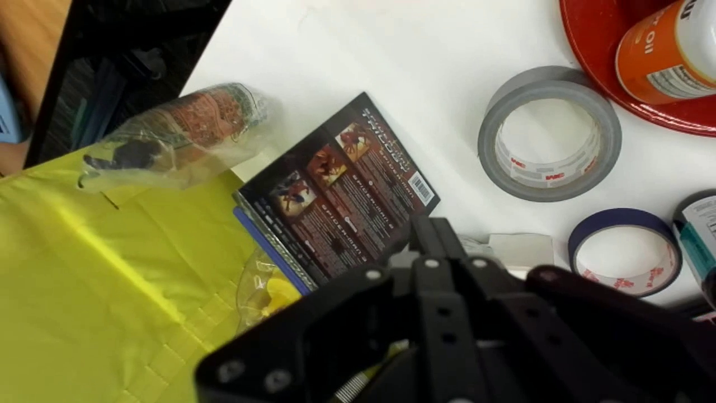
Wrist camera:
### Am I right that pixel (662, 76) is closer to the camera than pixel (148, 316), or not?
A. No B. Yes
B. Yes

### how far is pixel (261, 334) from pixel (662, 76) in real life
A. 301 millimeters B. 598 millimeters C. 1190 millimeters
A. 301 millimeters

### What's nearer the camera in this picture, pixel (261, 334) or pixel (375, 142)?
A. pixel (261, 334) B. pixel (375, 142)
A. pixel (261, 334)

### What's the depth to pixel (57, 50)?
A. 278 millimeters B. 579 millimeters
B. 579 millimeters

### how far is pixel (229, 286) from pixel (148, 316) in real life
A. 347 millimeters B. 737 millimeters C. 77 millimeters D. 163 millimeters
C. 77 millimeters

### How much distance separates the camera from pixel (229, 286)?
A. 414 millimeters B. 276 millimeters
A. 414 millimeters

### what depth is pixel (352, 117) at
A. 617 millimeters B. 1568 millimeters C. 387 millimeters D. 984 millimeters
C. 387 millimeters

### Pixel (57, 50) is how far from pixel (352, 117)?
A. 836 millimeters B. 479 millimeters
B. 479 millimeters

